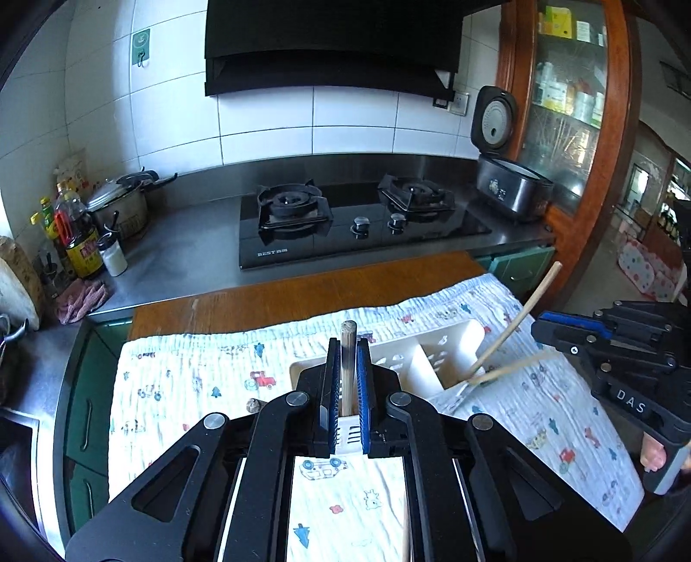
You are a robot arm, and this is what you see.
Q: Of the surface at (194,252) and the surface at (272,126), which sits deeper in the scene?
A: the surface at (272,126)
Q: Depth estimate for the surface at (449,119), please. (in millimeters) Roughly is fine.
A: 943 millimeters
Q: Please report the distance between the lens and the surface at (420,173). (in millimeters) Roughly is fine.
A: 1049 millimeters
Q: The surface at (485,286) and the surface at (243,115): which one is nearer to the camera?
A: the surface at (485,286)
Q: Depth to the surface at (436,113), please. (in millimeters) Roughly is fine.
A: 912 millimeters
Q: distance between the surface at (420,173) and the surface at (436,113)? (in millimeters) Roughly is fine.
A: 281 millimeters
